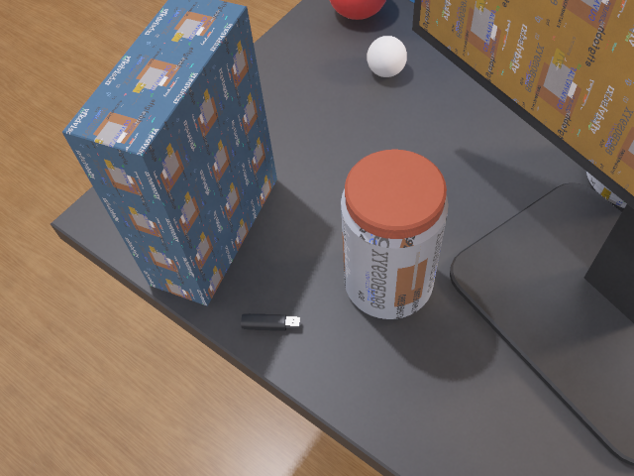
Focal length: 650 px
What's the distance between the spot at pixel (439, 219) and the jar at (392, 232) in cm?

4.0 cm

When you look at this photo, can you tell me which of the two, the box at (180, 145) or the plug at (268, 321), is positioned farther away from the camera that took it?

The plug

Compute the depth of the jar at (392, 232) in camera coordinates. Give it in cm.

44.0 cm

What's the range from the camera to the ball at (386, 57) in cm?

67.7 cm

